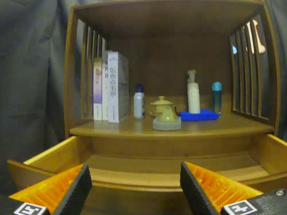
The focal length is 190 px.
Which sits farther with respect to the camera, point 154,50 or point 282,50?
point 282,50

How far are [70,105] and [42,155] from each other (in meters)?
0.179

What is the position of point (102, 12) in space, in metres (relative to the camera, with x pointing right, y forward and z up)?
(-0.114, 0.458, 0.303)

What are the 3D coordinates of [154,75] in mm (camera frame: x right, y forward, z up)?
(43, 759, 151)

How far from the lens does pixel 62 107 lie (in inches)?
41.24

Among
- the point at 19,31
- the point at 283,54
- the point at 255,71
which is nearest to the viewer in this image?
the point at 255,71

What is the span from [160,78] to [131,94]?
139 mm

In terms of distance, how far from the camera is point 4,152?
75.3cm

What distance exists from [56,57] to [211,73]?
89.4 centimetres

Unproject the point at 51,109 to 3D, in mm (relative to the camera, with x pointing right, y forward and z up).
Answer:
(-555, 1050, -26)

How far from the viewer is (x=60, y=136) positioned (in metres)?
1.080

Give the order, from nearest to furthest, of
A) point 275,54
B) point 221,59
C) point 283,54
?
point 275,54, point 221,59, point 283,54

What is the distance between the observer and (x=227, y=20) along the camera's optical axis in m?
0.500

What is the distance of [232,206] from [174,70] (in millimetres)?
718

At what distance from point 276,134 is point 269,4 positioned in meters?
1.376

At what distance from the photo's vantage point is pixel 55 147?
375mm

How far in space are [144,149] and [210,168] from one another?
192 mm

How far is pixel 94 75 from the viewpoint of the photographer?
0.605m

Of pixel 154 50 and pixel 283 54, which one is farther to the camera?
pixel 283 54

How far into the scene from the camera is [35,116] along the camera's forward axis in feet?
3.061

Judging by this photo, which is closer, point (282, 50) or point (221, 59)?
point (221, 59)

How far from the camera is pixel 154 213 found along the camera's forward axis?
205mm

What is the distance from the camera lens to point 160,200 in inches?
7.79
